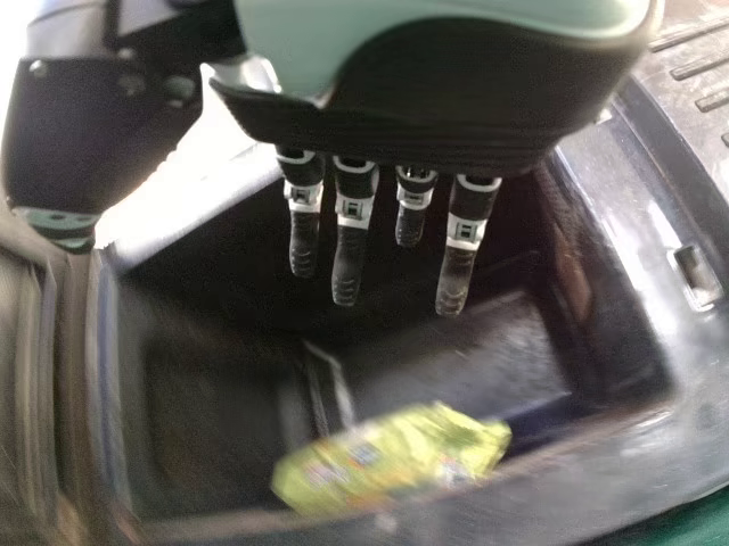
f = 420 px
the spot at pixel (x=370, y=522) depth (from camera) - 6 inches
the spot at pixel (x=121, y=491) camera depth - 8 inches
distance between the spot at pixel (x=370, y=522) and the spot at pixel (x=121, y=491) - 7 inches
